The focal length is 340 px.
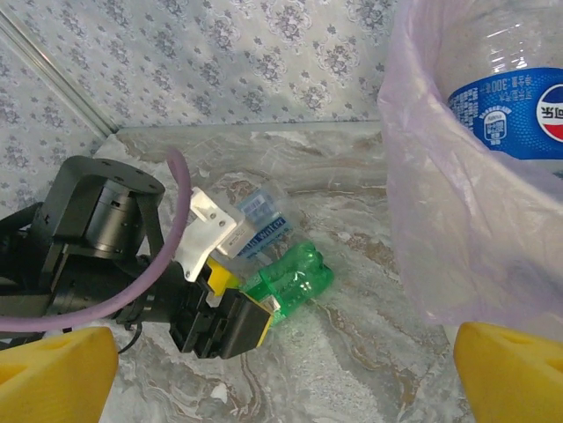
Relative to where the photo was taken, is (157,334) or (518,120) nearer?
(518,120)

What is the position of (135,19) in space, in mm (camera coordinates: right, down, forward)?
(-239, -312, 553)

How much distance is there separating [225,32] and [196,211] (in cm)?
34.3

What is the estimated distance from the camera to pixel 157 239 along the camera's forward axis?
0.257 metres

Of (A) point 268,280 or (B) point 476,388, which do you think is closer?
(B) point 476,388

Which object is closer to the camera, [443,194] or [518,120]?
[443,194]

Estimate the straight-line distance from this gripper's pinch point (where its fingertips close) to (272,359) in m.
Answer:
0.318

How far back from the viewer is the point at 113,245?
246 mm

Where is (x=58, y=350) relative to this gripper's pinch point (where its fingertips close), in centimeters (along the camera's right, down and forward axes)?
(-5.1, -0.5, -1.8)

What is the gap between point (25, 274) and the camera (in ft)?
0.766

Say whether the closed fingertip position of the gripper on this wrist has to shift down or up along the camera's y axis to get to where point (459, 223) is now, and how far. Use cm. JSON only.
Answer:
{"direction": "up", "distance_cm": 3.2}

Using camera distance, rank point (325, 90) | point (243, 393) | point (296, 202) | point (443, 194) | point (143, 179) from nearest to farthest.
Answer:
point (443, 194)
point (143, 179)
point (243, 393)
point (296, 202)
point (325, 90)

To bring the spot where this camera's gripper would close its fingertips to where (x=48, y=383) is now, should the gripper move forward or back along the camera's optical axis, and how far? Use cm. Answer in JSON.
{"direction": "back", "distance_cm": 2.5}

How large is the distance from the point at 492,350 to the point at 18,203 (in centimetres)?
85.0

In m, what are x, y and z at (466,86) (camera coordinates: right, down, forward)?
(0.093, -0.063, 0.172)

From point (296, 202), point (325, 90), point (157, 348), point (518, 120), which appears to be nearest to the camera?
point (518, 120)

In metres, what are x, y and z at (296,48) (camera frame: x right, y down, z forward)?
(0.021, -0.241, 0.504)

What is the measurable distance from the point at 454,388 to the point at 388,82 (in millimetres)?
302

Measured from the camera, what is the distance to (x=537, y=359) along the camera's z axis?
0.069 metres

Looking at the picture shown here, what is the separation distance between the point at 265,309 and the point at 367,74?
0.371 meters

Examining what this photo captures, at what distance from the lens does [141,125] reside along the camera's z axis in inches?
31.61

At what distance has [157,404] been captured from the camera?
39.6cm

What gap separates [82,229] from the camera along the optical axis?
0.780ft

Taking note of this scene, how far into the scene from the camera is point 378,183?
0.472m

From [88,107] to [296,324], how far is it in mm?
708

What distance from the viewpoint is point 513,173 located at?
0.291ft

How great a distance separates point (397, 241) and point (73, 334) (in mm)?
122
